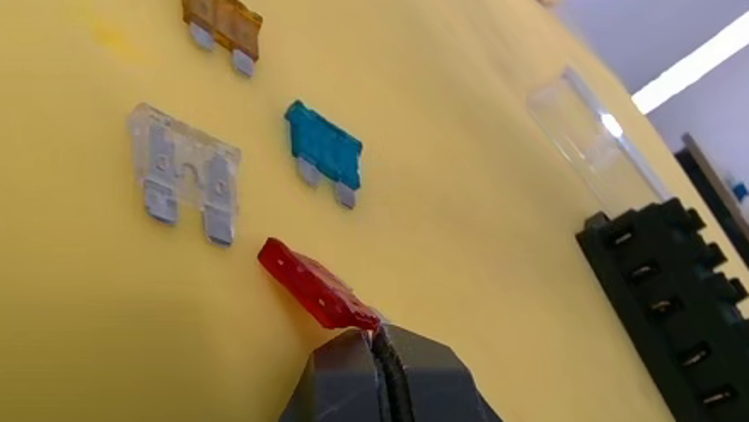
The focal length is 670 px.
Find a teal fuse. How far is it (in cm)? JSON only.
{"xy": [323, 147], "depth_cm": 15.6}
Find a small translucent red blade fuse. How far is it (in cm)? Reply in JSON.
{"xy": [319, 286], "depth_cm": 11.3}
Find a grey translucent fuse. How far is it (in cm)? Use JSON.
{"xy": [185, 173], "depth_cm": 11.7}
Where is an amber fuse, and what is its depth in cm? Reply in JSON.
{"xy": [220, 14], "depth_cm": 15.7}
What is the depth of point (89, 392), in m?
0.084
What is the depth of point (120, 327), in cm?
9.2
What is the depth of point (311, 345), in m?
0.117
